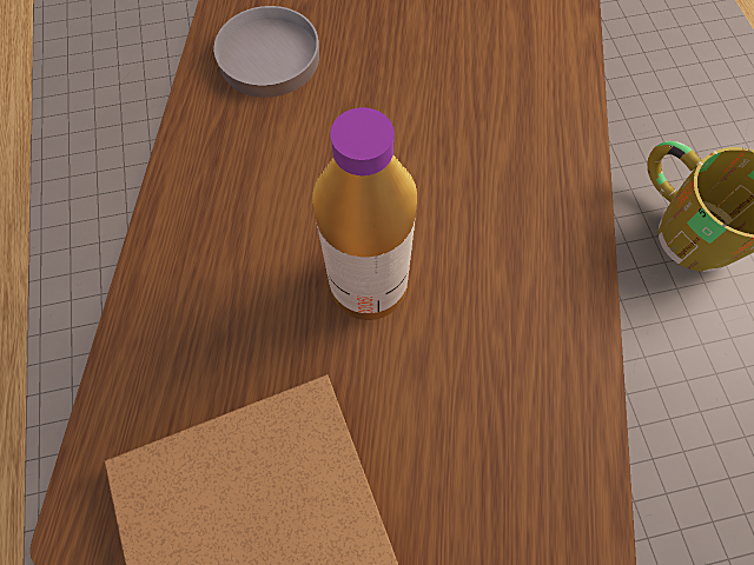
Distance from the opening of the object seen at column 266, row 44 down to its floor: 1.2 cm
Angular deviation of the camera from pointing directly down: 23°
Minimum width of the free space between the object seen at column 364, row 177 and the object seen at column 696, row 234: 19.8 cm
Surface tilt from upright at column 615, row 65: 90°
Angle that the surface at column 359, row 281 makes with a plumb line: 0°
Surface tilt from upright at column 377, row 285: 0°
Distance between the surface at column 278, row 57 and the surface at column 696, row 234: 37.8 cm
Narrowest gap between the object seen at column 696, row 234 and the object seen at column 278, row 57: 29.0 cm
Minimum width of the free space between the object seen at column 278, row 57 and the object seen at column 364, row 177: 16.8 cm
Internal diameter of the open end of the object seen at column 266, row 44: 9.0 cm
